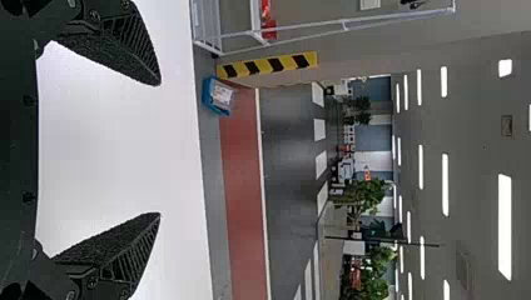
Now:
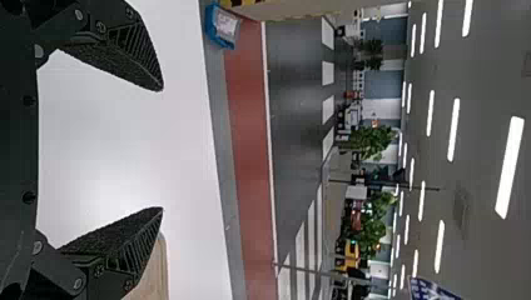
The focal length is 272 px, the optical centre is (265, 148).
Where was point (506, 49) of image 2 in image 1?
[483, 110]
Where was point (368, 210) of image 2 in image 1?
[368, 267]
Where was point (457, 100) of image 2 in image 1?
[445, 155]
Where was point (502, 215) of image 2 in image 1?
[507, 276]
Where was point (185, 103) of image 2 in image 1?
[182, 211]
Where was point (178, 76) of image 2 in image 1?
[176, 188]
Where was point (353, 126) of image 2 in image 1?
[347, 180]
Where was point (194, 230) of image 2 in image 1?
out of view
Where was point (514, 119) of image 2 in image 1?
[501, 177]
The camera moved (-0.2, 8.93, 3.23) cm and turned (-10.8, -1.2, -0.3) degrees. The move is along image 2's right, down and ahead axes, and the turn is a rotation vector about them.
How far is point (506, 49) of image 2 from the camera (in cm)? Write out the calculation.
Same point in image 1: (483, 110)
Lens distortion: small
Corrected for the turn = (483, 110) rotated by (10.8, 1.2, 0.3) degrees = (503, 56)
Disparity in y = 56 - 49 = 7 px, too small to triangulate
Depth by eye ~ 345.8 cm
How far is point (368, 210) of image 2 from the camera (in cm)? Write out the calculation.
Same point in image 1: (368, 267)
Lens distortion: small
Corrected for the turn = (368, 267) rotated by (10.8, 1.2, 0.3) degrees = (368, 211)
Disparity in y = 211 - 210 = 1 px, too small to triangulate
Depth by eye ~ 1209.8 cm
